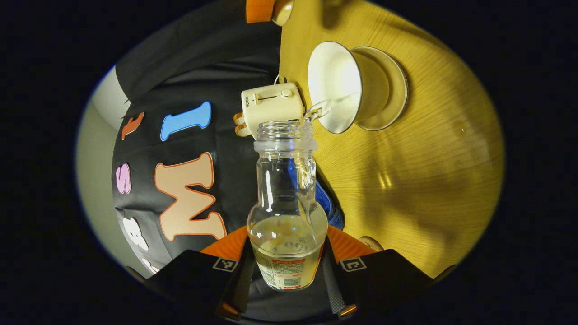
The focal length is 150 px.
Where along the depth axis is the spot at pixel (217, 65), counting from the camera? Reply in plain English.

The camera is separated from the spot at pixel (217, 65) by 44.6 cm.

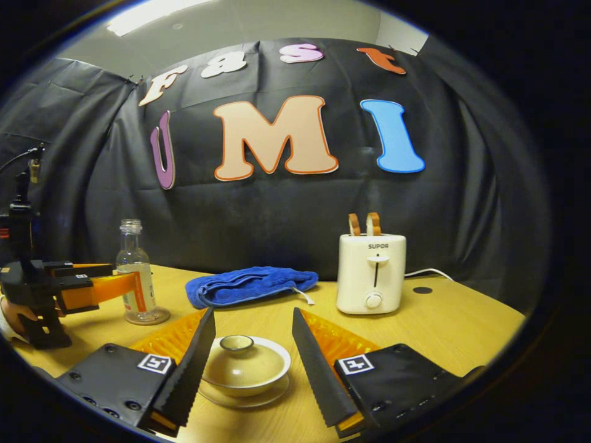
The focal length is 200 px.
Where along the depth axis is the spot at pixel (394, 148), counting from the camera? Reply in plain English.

The camera is separated from the spot at pixel (394, 148) by 56.2 cm.

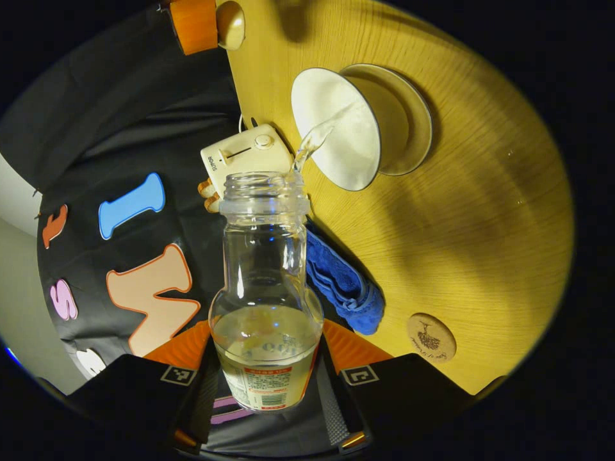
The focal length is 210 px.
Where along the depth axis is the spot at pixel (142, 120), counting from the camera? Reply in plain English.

The camera is separated from the spot at pixel (142, 120) by 40.7 cm.

